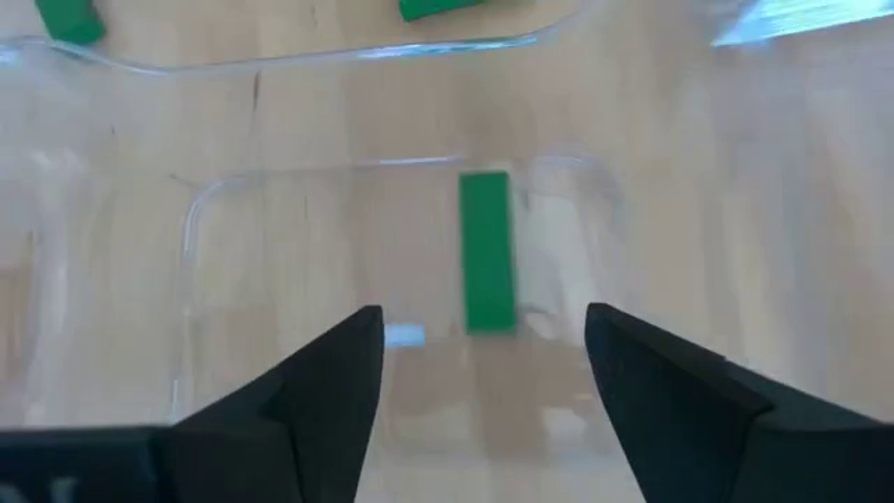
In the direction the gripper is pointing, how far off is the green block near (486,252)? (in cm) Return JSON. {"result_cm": 12.2}
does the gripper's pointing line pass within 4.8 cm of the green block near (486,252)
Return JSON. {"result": true}
